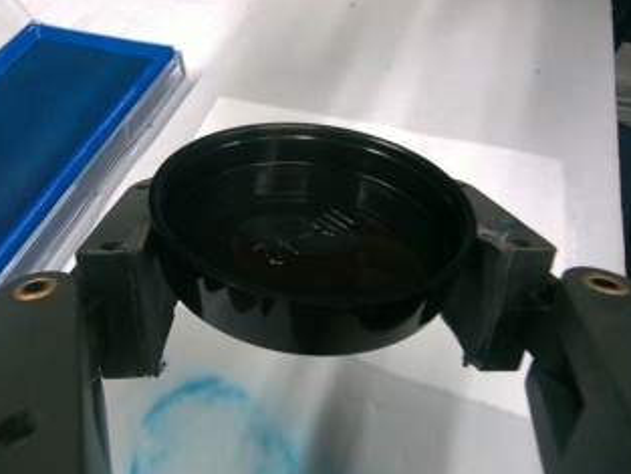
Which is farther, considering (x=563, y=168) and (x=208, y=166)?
(x=563, y=168)

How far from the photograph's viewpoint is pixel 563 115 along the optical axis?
0.650 feet

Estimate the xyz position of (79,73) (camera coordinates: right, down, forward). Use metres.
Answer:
(-0.109, -0.076, 0.190)

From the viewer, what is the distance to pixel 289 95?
20.3 cm

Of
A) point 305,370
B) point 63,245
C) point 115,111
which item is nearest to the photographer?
point 305,370

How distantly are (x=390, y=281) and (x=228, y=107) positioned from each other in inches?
5.90

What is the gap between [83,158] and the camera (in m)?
0.162

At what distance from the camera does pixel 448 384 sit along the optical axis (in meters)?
0.133

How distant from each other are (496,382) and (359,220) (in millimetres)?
82

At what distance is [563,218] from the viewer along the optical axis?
167 millimetres

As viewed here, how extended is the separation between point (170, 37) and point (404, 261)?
0.212 m

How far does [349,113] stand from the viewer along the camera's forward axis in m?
0.197

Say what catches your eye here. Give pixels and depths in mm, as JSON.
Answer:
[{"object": "black round cap", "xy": [305, 253], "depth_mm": 78}]

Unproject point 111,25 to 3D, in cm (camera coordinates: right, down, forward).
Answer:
(-11.6, -12.1, 23.7)

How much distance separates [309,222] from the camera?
8.2cm

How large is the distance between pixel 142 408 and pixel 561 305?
114mm

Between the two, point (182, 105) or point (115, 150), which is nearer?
point (115, 150)

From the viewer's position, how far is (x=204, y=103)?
7.87 inches
